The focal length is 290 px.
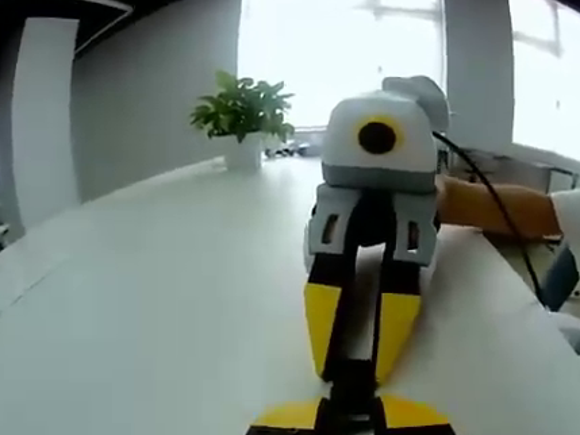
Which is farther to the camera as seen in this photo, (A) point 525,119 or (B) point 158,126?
(B) point 158,126

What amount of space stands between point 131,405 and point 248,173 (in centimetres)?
81.9

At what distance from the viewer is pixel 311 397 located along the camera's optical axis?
0.124m

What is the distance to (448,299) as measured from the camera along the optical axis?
190 millimetres

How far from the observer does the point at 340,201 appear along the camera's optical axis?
202 mm

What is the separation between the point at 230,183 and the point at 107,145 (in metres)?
2.789

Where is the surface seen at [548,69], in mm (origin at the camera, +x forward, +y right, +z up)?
(1471, 2084, 1463)

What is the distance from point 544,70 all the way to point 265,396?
9.508 feet

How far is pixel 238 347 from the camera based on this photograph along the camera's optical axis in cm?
16.7

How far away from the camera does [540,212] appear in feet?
0.866

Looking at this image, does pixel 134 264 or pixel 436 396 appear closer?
pixel 436 396

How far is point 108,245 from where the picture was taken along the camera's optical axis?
0.394 m

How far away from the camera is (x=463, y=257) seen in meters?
0.254

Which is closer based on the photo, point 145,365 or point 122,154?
point 145,365

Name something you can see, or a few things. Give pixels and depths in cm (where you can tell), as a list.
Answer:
- potted plant [242, 115]: 91.6 cm
- small black plastic buckle [354, 392]: 11.9 cm
- white worktop [99, 372]

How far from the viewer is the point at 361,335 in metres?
0.166

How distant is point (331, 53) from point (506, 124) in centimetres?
153.5

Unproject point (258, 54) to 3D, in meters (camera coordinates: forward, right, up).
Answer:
(2.187, -0.322, 1.412)
